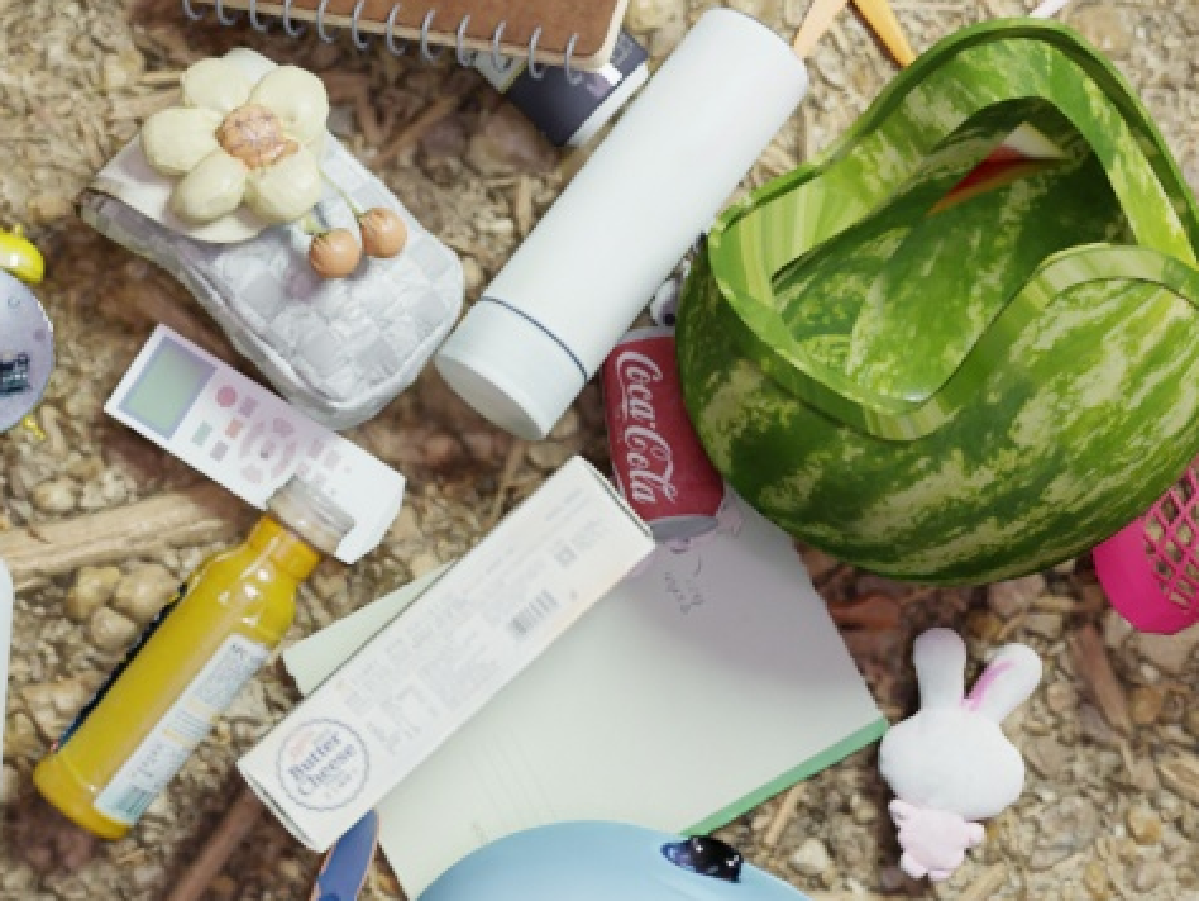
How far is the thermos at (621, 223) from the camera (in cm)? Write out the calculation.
Edge pixels: (774, 31), (476, 412)
True span across the view ≈ 23.4 cm
Apparent span = √((774 − 476)² + (412 − 31)²) = 484 px
Focal length ≈ 2320 px
Distance from the camera = focal length × true span ÷ apparent span = 2320 × 23.4 ÷ 484 = 112.2 cm
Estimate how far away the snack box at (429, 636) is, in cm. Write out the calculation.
Edge pixels: (271, 812), (617, 494)
True span across the view ≈ 21.8 cm
Apparent span = √((617 − 271)² + (812 − 494)²) = 470 px
Distance from the camera = focal length × true span ÷ apparent span = 2320 × 21.8 ÷ 470 = 107.6 cm
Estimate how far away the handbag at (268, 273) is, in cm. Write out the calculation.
Edge pixels: (137, 134), (412, 380)
True span across the view ≈ 17.2 cm
Apparent span = √((412 − 137)² + (380 − 134)²) = 369 px
Distance from the camera = focal length × true span ÷ apparent span = 2320 × 17.2 ÷ 369 = 108.1 cm
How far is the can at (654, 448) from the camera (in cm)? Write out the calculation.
Edge pixels: (621, 341), (689, 537)
True span across the view ≈ 10.1 cm
Apparent span = √((689 − 621)² + (537 − 341)²) = 207 px
Distance from the camera = focal length × true span ÷ apparent span = 2320 × 10.1 ÷ 207 = 113.2 cm
